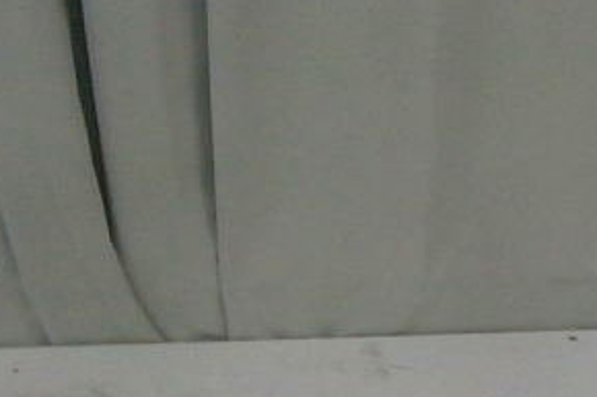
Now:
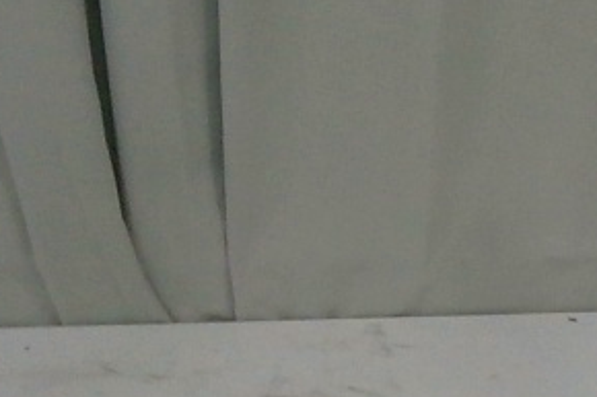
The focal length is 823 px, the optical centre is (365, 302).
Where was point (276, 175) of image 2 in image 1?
[269, 196]
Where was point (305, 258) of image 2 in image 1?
[299, 277]
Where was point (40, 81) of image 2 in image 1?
[23, 102]
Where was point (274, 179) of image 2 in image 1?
[267, 200]
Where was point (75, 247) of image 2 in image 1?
[62, 268]
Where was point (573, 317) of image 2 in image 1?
[573, 335]
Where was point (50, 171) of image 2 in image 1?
[35, 193]
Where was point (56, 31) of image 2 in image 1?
[39, 52]
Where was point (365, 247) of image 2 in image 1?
[360, 267]
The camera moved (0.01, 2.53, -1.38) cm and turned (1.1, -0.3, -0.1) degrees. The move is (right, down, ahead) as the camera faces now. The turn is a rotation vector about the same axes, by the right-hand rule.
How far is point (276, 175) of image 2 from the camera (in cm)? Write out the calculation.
Same point in image 1: (269, 196)
Lens distortion: small
With the camera's turn undone = (269, 196) rotated by (-1.1, 0.3, 0.1) degrees = (274, 212)
Parallax in y = 212 − 175 = 37 px
Pixels from centre = 212 − 302 = -90 px
Depth = (focal length × move down − pixels from centre × move ahead) / parallax = (823 × 2.53 − (-90) × (-1.38)) / 37 = (2082.19 − 124.2) / 37 = 1957.99 / 37 = 52.9 cm
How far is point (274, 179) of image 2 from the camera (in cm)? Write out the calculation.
Same point in image 1: (267, 200)
Lens distortion: small
With the camera's turn undone = (267, 200) rotated by (-1.1, 0.3, 0.1) degrees = (272, 216)
Parallax in y = 216 − 179 = 37 px
Pixels from centre = 216 − 302 = -86 px
Depth = (focal length × move down − pixels from centre × move ahead) / parallax = (823 × 2.53 − (-86) × (-1.38)) / 37 = (2082.19 − 118.68) / 37 = 1963.51 / 37 = 53.1 cm
